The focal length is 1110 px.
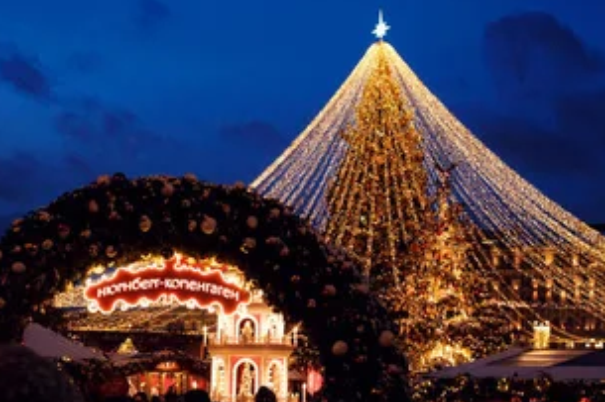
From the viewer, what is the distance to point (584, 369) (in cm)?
1833

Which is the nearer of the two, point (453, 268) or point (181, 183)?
point (181, 183)

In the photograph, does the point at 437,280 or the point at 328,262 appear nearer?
the point at 328,262

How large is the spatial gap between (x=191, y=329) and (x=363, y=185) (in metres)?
7.54

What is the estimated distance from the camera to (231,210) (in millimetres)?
11482

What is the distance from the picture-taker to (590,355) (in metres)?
20.0

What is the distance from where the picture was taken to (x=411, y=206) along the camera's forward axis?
35268 mm

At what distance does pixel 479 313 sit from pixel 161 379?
36.6 ft

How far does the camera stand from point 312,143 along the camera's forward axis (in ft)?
88.3

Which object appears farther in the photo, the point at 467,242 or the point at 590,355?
the point at 467,242

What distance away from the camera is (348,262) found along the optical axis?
11.5m

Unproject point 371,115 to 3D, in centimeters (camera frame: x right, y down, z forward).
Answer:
(221, -272, 3534)

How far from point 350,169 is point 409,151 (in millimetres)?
2038

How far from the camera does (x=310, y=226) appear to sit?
11549 mm

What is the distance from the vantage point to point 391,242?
34.9 metres

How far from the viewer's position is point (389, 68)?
33.5 meters

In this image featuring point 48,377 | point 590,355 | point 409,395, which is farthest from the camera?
point 590,355

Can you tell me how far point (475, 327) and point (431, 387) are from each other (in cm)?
1671

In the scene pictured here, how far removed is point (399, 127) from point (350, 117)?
7.42 feet

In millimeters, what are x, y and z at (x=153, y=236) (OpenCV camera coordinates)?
(-1541, 369, 11518)

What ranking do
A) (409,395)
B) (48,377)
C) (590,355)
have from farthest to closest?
(590,355)
(409,395)
(48,377)

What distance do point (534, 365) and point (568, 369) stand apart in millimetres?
751

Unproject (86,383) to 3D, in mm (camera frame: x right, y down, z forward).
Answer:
(-3257, 2744, 16851)
